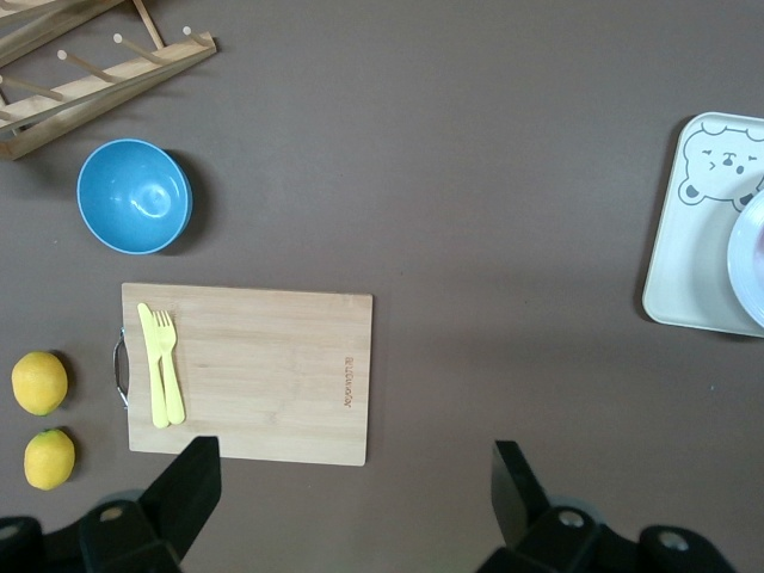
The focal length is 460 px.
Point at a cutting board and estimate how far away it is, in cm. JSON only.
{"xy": [271, 363], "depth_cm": 61.2}
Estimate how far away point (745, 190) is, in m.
0.58
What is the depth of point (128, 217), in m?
0.58
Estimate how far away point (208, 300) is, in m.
0.60
